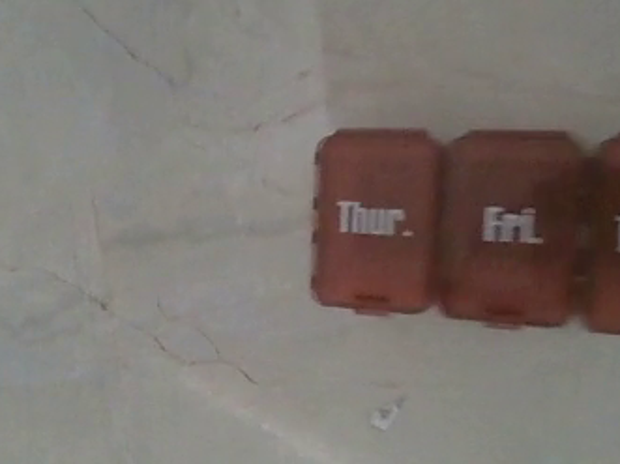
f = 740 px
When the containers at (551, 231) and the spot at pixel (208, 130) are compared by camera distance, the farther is the spot at pixel (208, 130).
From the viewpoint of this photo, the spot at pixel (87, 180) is 213 mm away.
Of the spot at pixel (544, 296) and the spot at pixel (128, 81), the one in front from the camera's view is the spot at pixel (544, 296).
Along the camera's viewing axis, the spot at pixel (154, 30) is 204 mm out.
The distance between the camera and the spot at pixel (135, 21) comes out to 206 mm.
